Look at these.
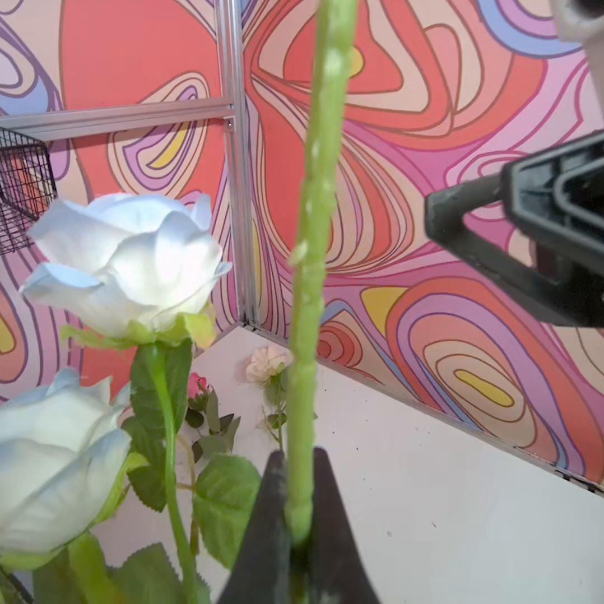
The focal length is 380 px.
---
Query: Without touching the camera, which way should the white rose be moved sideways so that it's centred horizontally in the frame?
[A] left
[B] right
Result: B
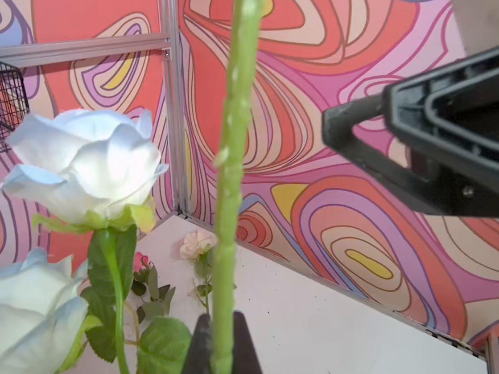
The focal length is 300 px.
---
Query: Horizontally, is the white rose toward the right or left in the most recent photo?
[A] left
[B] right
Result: A
